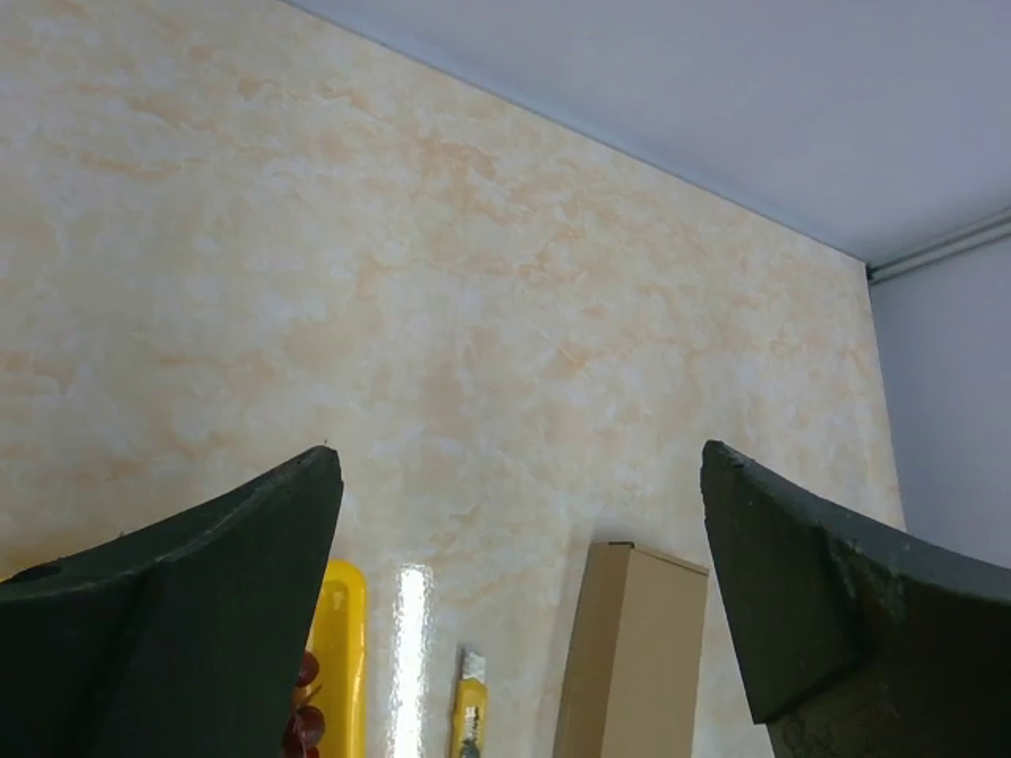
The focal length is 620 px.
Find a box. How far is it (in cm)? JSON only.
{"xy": [629, 687], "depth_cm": 45.4}
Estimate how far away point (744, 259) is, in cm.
74.9
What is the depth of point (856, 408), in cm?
80.4
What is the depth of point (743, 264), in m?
0.745
